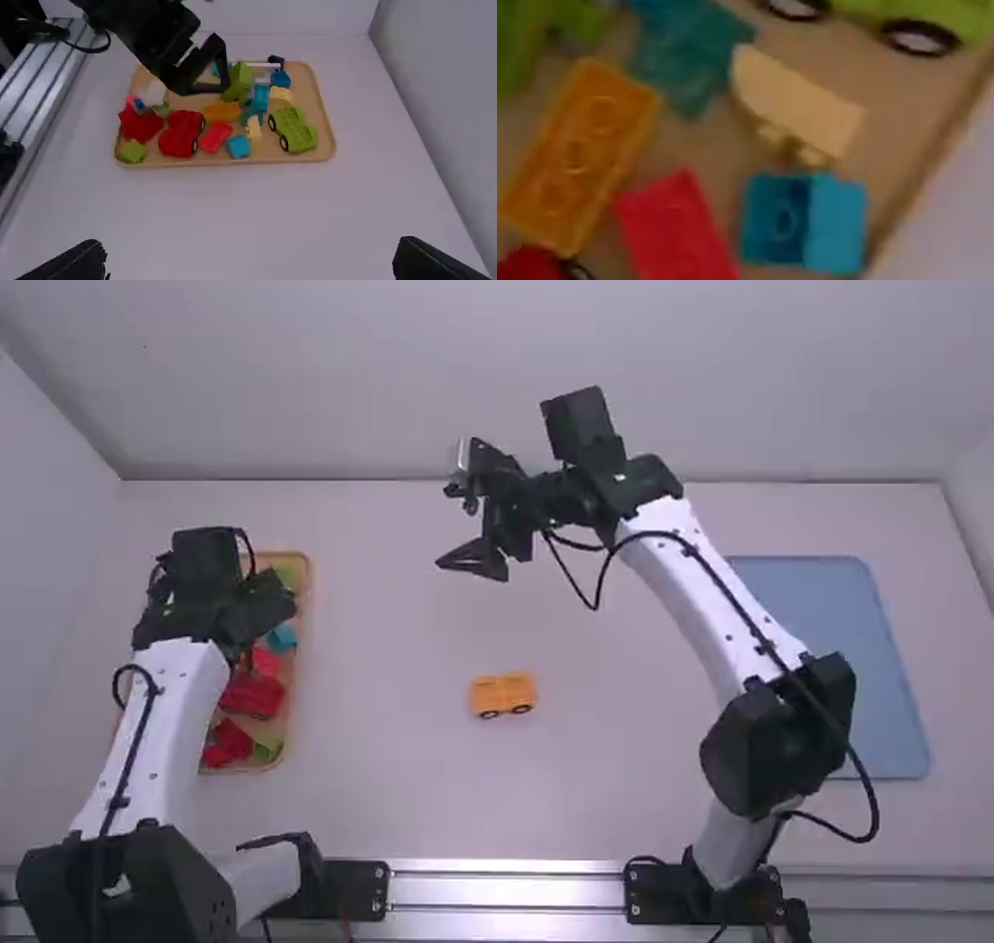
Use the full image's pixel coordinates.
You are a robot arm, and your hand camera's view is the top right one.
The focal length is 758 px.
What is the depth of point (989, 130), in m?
0.29
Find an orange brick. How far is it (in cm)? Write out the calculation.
Pixel: (581, 155)
Opposite edges: (535, 243), (627, 76)
Size in the image = √((627 - 535)² + (243 - 76)²) = 191 px
True size ≈ 6.5 cm
Distance = focal length · true size / size in the image = 758 · 6.5 / 191 = 25.8 cm
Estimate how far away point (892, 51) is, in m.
0.29
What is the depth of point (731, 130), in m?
0.28
